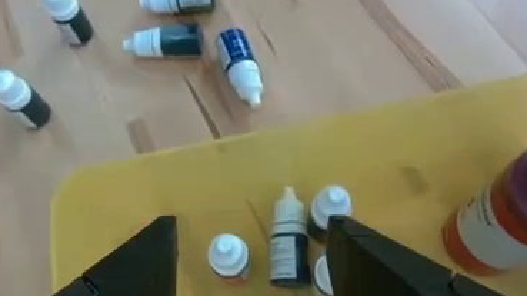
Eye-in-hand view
Is the small bottle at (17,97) to the right of the gripper?
Nope.
Should the small whitish vial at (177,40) go left or right if it is to be horizontally centred in this photo?
Right.
i'm wondering: would 80 mm forward leave the fingertips short of the small bottle?
Yep.
